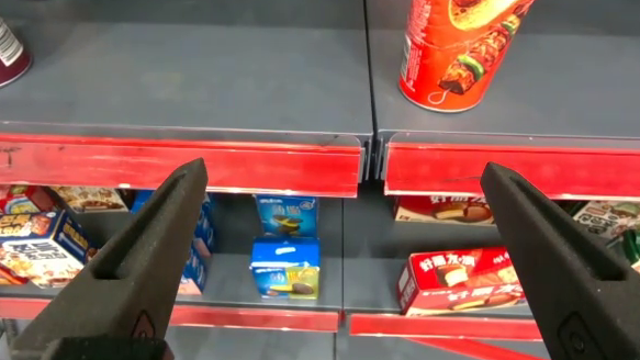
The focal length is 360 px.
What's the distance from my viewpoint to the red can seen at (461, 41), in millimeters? 230 millimeters
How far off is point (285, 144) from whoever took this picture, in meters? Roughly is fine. 0.27 meters
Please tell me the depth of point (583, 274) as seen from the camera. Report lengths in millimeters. 79 millimeters
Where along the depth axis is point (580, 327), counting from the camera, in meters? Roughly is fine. 0.08 meters
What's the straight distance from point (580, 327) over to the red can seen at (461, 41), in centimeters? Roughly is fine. 20 centimeters
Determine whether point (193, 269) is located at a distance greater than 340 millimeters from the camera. yes
